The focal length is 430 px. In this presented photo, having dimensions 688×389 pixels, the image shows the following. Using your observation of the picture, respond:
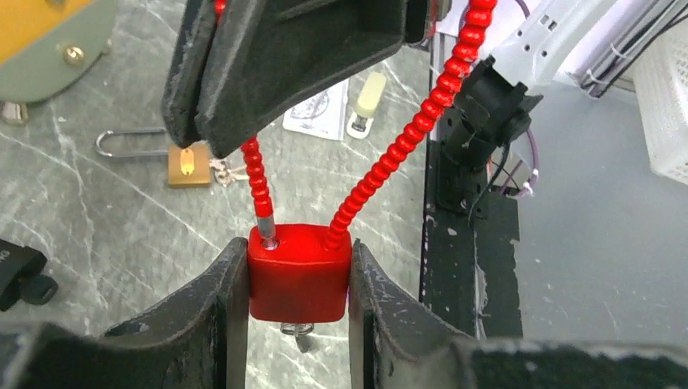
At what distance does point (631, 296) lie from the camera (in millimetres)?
542

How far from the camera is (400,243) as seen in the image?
20.02 inches

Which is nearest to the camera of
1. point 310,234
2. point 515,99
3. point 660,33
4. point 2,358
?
point 2,358

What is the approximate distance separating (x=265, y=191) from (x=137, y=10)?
0.659 meters

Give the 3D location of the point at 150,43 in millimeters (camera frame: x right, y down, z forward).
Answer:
(-277, -216, 604)

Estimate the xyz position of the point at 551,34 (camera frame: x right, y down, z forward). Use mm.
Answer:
(208, -161, 444)

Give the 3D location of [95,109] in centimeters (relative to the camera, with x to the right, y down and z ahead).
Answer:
(-30.7, -10.5, 51.6)

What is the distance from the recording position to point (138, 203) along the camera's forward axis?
18.02 inches

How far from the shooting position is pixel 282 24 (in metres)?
0.107

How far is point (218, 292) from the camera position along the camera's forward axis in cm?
9.4

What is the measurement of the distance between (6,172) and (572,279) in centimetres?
65.8

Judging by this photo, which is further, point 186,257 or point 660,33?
point 660,33

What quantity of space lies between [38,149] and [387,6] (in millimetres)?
487

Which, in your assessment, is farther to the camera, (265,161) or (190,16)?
(265,161)

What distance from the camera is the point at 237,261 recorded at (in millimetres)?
118

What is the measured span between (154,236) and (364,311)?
0.399 m

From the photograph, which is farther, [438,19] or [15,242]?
[15,242]

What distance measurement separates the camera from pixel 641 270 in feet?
1.869

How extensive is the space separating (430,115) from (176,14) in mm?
671

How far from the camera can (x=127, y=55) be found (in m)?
0.580

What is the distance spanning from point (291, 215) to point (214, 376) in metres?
0.412

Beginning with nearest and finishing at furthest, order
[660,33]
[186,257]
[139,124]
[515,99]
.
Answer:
[186,257] < [515,99] < [139,124] < [660,33]

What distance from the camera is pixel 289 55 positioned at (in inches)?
4.50
